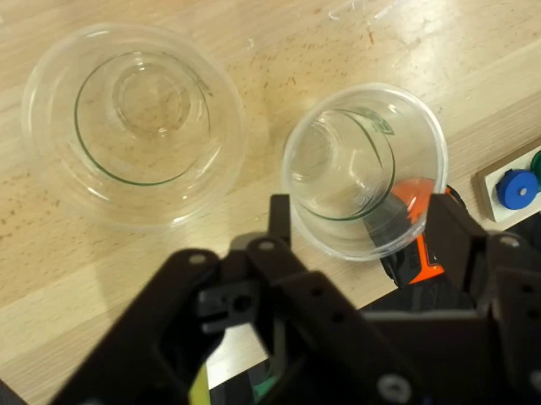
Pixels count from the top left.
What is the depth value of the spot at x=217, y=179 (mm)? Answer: About 323 mm.
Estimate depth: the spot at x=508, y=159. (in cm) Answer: It's 37.0 cm away.
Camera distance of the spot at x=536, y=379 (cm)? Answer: Somewhere near 6.6 cm.
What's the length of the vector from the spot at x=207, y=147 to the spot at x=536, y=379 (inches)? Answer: About 10.8 in, straight-line.
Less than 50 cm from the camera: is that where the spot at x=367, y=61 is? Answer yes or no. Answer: yes
